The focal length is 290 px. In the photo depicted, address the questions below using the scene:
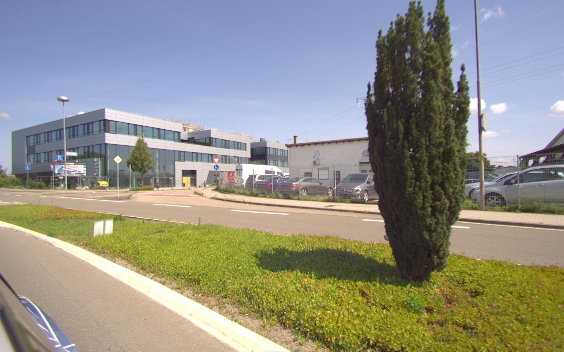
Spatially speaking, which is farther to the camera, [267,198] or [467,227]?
[267,198]

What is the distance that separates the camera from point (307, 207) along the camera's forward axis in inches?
536

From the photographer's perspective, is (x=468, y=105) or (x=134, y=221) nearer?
(x=468, y=105)

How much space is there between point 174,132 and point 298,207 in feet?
197

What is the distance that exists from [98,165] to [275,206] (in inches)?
2040

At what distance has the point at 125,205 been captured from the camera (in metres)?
17.4

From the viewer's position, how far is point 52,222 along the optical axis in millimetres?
10346

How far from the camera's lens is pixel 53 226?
936cm

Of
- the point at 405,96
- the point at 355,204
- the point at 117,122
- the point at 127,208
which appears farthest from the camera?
the point at 117,122

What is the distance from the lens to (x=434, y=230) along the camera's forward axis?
7.80 meters

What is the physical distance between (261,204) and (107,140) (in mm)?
49213

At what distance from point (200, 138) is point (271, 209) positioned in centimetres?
6935

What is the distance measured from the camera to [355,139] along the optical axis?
3603 centimetres

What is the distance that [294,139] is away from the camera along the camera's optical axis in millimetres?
41310

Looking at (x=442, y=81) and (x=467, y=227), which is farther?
(x=467, y=227)

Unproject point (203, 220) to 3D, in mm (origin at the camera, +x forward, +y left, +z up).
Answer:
(10549, 2682, -1602)

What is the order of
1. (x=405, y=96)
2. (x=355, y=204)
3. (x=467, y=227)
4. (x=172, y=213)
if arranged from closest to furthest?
(x=405, y=96)
(x=467, y=227)
(x=172, y=213)
(x=355, y=204)

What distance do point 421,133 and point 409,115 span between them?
0.84ft

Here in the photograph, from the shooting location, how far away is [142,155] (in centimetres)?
3837

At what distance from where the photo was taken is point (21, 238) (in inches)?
307

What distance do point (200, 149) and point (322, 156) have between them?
144ft

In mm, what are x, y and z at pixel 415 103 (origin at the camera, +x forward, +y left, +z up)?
(3290, -1551, 786)

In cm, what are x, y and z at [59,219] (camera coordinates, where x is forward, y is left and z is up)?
(1083, 807, -162)
